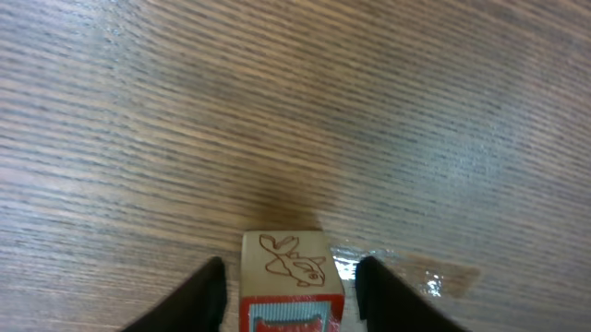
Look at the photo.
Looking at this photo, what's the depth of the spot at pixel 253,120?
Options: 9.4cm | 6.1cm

9.4cm

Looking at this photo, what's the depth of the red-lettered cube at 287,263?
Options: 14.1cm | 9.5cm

9.5cm

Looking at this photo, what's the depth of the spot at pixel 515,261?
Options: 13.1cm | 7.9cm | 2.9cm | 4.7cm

13.1cm

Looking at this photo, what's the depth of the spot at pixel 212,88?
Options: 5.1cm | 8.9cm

8.9cm

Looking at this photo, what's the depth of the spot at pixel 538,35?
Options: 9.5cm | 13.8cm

9.5cm

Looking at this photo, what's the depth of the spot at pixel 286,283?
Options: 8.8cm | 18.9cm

8.8cm

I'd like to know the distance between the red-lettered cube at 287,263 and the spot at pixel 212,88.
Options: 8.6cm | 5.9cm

5.9cm

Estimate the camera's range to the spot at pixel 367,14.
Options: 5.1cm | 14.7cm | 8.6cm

8.6cm

